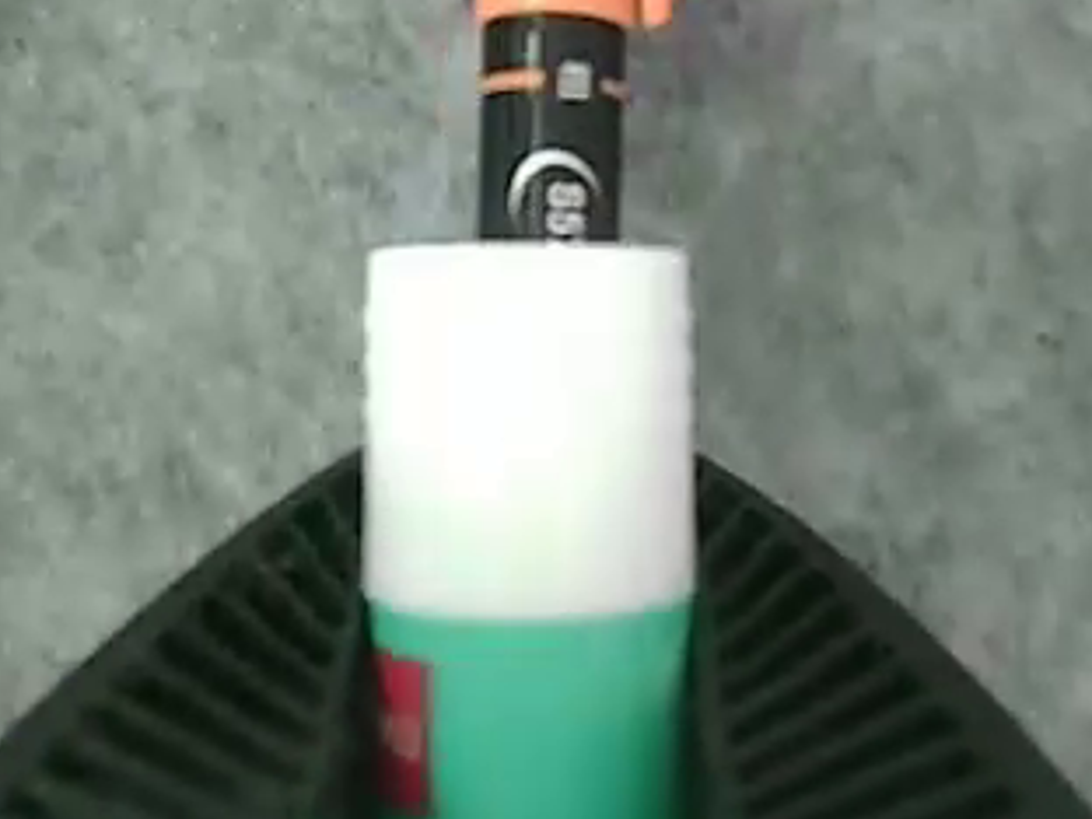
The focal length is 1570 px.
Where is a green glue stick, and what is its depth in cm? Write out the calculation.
Position in the image: (526, 362)
Edge pixels: (376, 651), (684, 651)
Apparent size = 684 - 376 = 308 px
Real size ~ 2.1 cm
Depth = focal length * real size / apparent size = 1570 * 2.1 / 308 = 10.7 cm
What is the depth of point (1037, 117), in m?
0.143
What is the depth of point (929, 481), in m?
0.146
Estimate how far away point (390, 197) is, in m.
0.141
